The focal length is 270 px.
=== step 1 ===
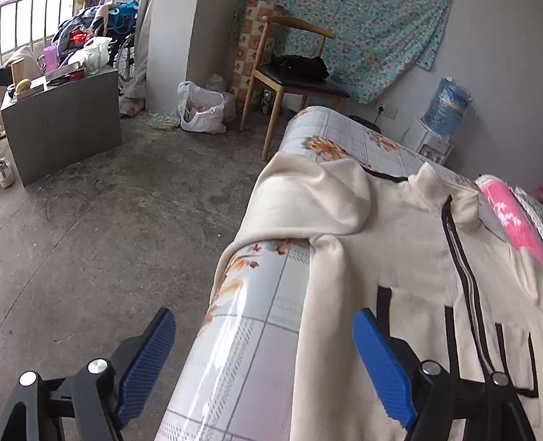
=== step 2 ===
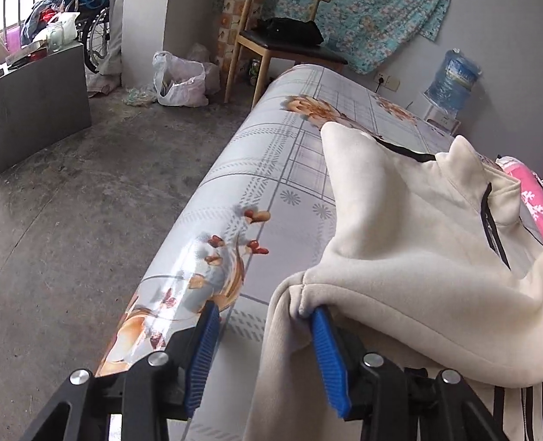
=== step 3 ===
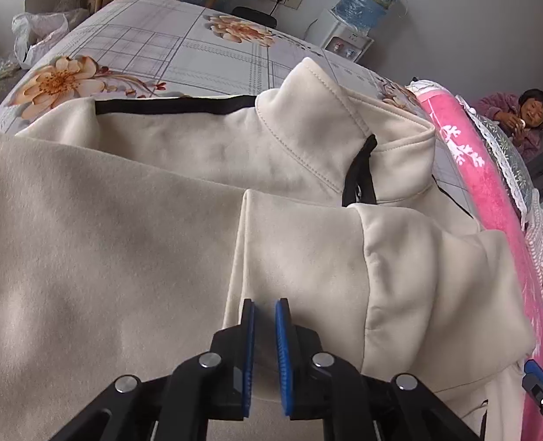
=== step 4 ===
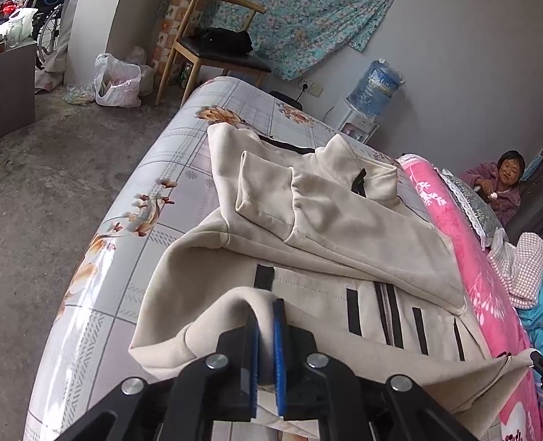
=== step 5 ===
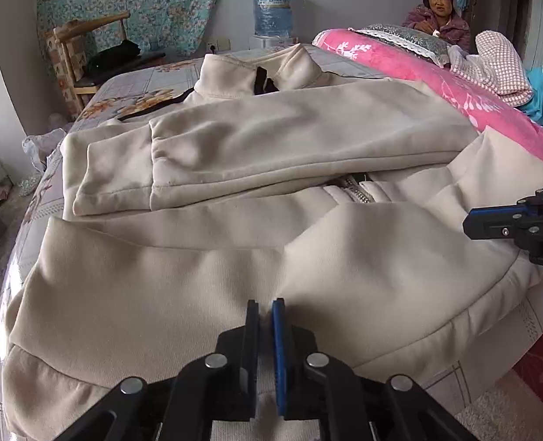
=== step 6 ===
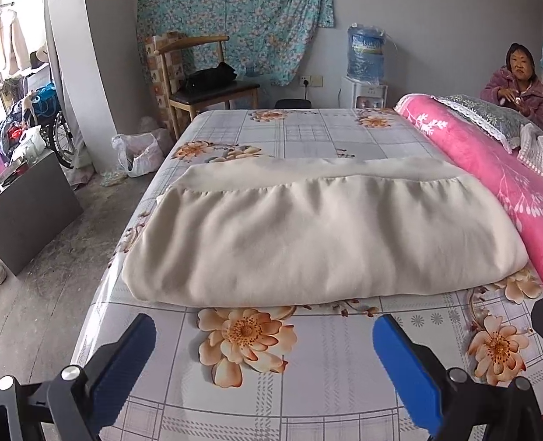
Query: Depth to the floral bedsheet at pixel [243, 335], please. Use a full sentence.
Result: The estimated depth of the floral bedsheet at pixel [243, 335] from the camera is 23.5 cm.
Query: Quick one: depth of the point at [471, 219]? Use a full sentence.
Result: From the viewpoint of this photo, the point at [471, 219] is 28.9 cm away.
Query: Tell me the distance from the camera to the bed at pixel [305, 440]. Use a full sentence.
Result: The z-distance from the camera to the bed at pixel [305, 440] is 15.8 cm.
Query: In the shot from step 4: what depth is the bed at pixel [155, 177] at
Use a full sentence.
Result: The distance between the lens and the bed at pixel [155, 177] is 27.6 cm.
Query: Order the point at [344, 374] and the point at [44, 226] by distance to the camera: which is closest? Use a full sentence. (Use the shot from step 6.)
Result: Out of the point at [344, 374] and the point at [44, 226], closest to the camera is the point at [344, 374].
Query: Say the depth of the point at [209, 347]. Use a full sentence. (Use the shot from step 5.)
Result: Relative to the camera, the point at [209, 347] sits at a depth of 11.0 cm.
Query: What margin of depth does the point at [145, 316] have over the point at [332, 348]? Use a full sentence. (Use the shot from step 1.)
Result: The point at [145, 316] is more remote from the camera than the point at [332, 348] by 45.8 cm.
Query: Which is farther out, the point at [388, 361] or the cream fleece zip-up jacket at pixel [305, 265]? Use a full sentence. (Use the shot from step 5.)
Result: Comparing the point at [388, 361] with the cream fleece zip-up jacket at pixel [305, 265], the object at greater depth is the cream fleece zip-up jacket at pixel [305, 265].
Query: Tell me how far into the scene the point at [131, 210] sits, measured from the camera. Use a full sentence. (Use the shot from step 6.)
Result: Judging by eye, the point at [131, 210] is 120.0 cm from the camera.
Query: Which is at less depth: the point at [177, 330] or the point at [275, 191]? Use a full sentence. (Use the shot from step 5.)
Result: The point at [177, 330] and the point at [275, 191] differ in depth, and the closer of them is the point at [177, 330].
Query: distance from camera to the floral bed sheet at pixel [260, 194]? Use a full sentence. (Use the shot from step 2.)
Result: The estimated depth of the floral bed sheet at pixel [260, 194] from the camera is 19.4 cm.
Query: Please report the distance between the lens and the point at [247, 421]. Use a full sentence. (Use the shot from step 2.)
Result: The estimated depth of the point at [247, 421] from the camera is 9.5 cm.
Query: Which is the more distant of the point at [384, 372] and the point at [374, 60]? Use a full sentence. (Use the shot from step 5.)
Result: Comparing the point at [374, 60] and the point at [384, 372], the more distant object is the point at [374, 60].
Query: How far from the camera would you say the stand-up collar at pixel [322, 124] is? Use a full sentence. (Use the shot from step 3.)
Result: The distance from the camera to the stand-up collar at pixel [322, 124] is 18.1 cm.
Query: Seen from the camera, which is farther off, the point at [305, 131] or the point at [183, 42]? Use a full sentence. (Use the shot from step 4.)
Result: In terms of distance to the camera, between the point at [305, 131] and the point at [183, 42] the larger belongs to the point at [183, 42].
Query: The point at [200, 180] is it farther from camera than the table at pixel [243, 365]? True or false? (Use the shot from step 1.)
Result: True.
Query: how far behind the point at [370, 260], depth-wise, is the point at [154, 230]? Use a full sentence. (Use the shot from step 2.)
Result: The depth of the point at [154, 230] exceeds that of the point at [370, 260] by 58.3 cm.
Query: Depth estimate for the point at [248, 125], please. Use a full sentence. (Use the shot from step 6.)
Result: The point at [248, 125] lies at roughly 63.1 cm from the camera.
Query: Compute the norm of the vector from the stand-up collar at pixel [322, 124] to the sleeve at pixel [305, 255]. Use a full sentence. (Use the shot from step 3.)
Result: Measured point to point, the stand-up collar at pixel [322, 124] and the sleeve at pixel [305, 255] are 9.9 cm apart.
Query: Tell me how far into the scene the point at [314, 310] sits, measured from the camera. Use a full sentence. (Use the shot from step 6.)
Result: The estimated depth of the point at [314, 310] from the camera is 25.2 cm.
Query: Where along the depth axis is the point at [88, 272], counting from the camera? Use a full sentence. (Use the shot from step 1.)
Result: The estimated depth of the point at [88, 272] from the camera is 69.0 cm.
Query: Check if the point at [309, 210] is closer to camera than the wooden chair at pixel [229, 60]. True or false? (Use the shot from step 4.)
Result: True.
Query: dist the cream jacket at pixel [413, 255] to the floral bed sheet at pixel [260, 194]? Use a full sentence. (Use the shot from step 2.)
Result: From the cream jacket at pixel [413, 255] to the floral bed sheet at pixel [260, 194] it is 11.3 cm.
